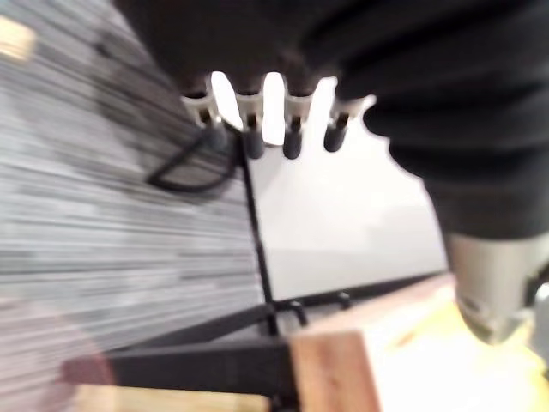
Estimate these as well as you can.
**How far from the spot at x=428, y=351 is the spot at x=503, y=289? Report lengths in centimeters. Leave out the unit.**
5.1

**Report the depth value at the spot at x=214, y=132. Report lengths in centimeters. Leave out the unit.**
15.0

**Which of the spot at x=530, y=171 and the spot at x=450, y=311 is the camera farther from?**
spot at x=450, y=311

**What's the camera depth reading for the spot at x=450, y=342? Report lengths in centimeters. Leave out the unit.**
16.3

**Is the spot at x=503, y=289 more than 28 centimetres from where the picture was taken? Yes or no?**
No

**How far away from the viewer does the spot at x=228, y=16 sit? Report lengths in centimeters. Leave out the unit.**
5.7

